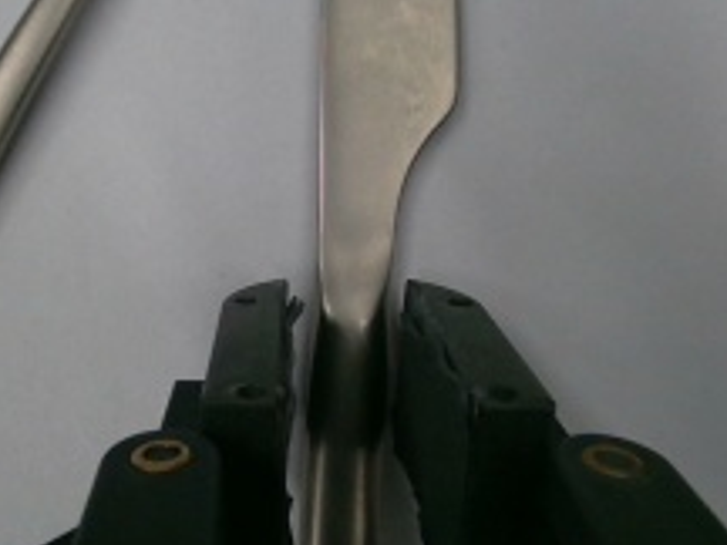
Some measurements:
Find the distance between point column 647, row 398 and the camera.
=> 11.4 centimetres.
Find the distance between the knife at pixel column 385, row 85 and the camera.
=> 11.0 centimetres.
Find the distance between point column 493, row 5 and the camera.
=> 11.6 centimetres.
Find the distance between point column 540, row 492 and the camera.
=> 7.1 centimetres.
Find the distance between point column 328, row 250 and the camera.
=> 9.3 centimetres.
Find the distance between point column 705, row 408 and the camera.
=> 11.4 centimetres.
